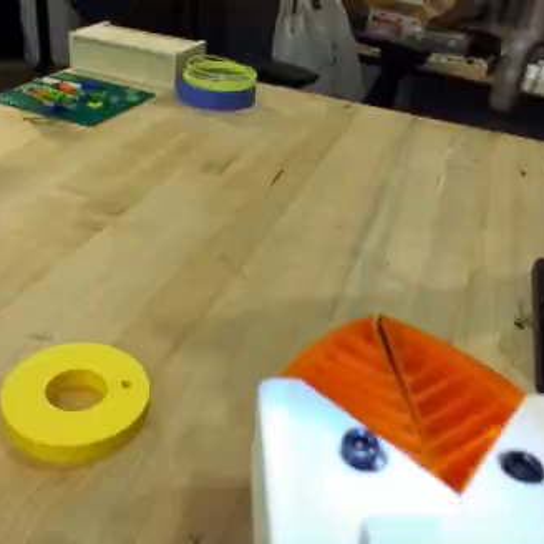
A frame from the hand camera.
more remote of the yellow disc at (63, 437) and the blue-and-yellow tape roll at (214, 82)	blue-and-yellow tape roll
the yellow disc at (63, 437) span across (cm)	8.5
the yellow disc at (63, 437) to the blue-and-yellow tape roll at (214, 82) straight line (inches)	25.9
